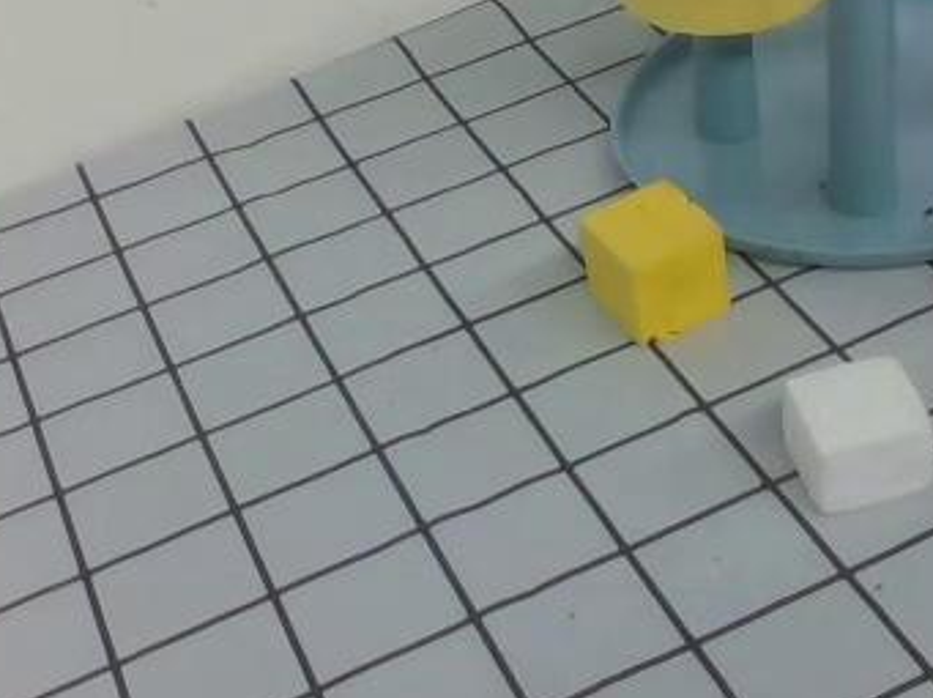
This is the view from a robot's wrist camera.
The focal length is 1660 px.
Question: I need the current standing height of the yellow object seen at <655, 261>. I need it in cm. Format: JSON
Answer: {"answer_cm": 3.7}

